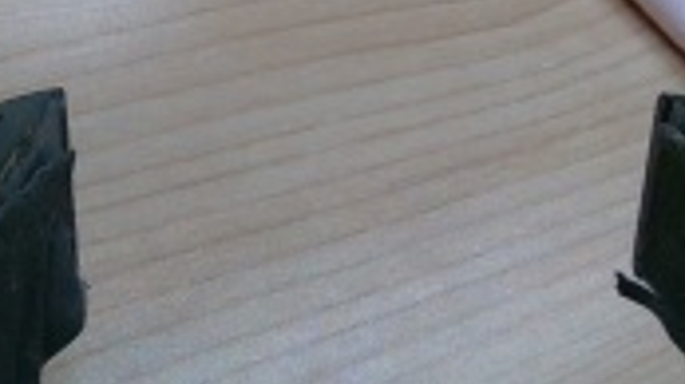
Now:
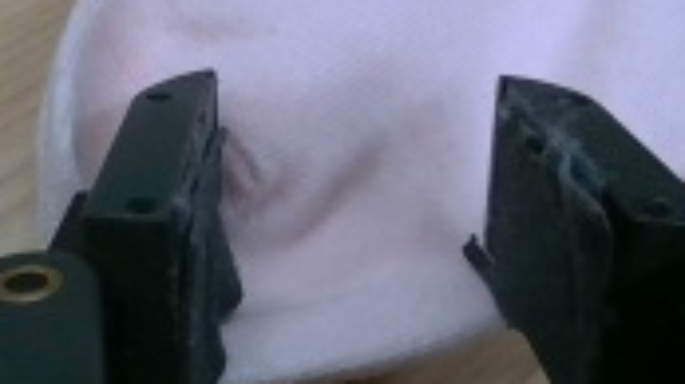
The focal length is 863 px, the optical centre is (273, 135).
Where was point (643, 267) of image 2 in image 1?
on the gripper
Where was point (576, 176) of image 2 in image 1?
on the gripper
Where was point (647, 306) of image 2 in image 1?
on the gripper
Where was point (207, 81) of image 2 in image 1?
on the gripper
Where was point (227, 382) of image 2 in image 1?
on the gripper
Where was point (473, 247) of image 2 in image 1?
on the gripper
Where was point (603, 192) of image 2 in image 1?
on the gripper
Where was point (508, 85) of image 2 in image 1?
on the gripper
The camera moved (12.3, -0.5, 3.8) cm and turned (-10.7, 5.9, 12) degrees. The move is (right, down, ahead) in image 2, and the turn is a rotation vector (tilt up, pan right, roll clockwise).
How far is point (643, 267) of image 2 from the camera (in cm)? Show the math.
Same point in image 1: it moves with the camera, so can't triangulate
Estimated depth ~ 6.9 cm
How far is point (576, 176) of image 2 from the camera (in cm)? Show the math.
Same point in image 1: it moves with the camera, so can't triangulate
Estimated depth ~ 7.7 cm
